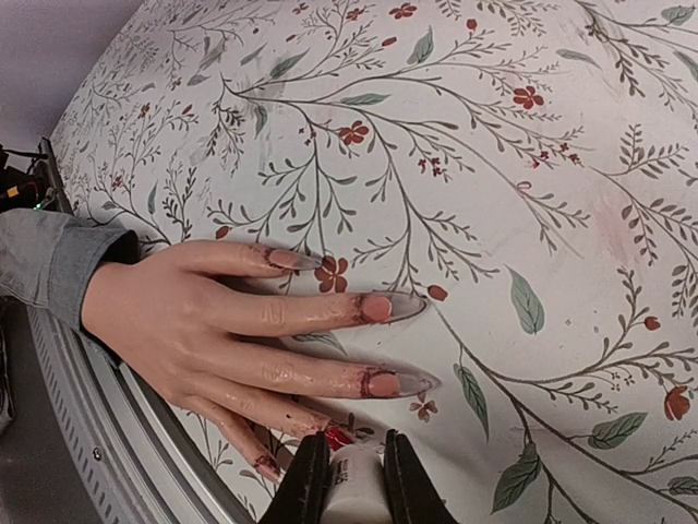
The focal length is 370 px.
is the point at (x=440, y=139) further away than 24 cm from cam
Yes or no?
No.
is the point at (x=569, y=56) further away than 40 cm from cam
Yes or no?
No.
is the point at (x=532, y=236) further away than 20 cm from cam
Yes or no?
No.
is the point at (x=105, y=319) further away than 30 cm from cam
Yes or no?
No.
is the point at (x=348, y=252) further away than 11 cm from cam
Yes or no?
Yes.
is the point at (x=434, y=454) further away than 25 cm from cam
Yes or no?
No.
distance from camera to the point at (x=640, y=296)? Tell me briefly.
Around 10.8 cm.
